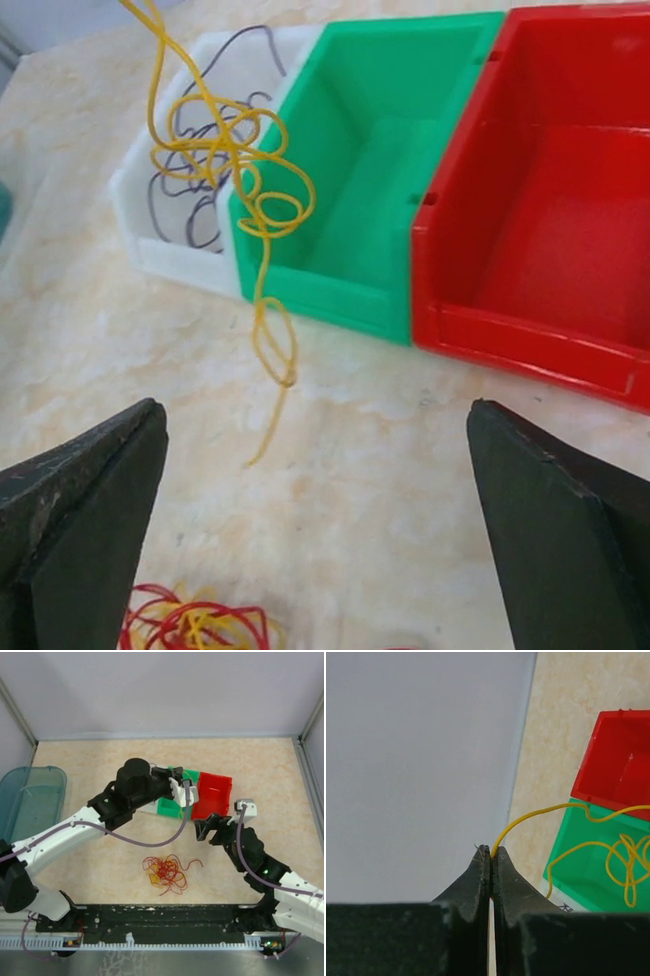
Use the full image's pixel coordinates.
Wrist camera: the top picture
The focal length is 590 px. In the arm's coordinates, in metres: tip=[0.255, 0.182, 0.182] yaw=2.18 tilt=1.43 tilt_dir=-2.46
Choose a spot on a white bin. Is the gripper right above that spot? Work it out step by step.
White bin: at (153, 231)
Going straight down, the gripper lands at: (481, 536)
Error right in the picture ~ -0.199 m
Error up in the picture ~ 0.221 m
Picture right, in the arm's axes = (cos(yaw), sin(yaw)) = (cos(2.18), sin(2.18)) = (-0.572, 0.820)
Picture up, in the arm's axes = (-sin(yaw), cos(yaw)) = (-0.820, -0.572)
Move = error right * picture right + error up * picture up = -0.199 * (-0.572, 0.820) + 0.221 * (-0.820, -0.572) = (-0.067, -0.290) m
Target = tip + move = (0.255, 0.182) + (-0.067, -0.290) = (0.188, -0.108) m
Distance to move = sqrt((-0.067)**2 + (-0.290)**2) = 0.298 m
Lined up (within 0.02 m)? 0.298 >= 0.02, so no
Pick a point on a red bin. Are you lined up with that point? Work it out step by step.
Red bin: at (587, 177)
Going straight down, the gripper lands at: (481, 536)
Error right in the picture ~ 0.088 m
Error up in the picture ~ 0.187 m
Picture right, in the arm's axes = (cos(yaw), sin(yaw)) = (cos(2.18), sin(2.18)) = (-0.572, 0.820)
Picture up, in the arm's axes = (-sin(yaw), cos(yaw)) = (-0.820, -0.572)
Move = error right * picture right + error up * picture up = 0.088 * (-0.572, 0.820) + 0.187 * (-0.820, -0.572) = (-0.204, -0.035) m
Target = tip + move = (0.255, 0.182) + (-0.204, -0.035) = (0.051, 0.147) m
Distance to move = sqrt((-0.204)**2 + (-0.035)**2) = 0.207 m
Lined up (within 0.02 m)? 0.207 >= 0.02, so no
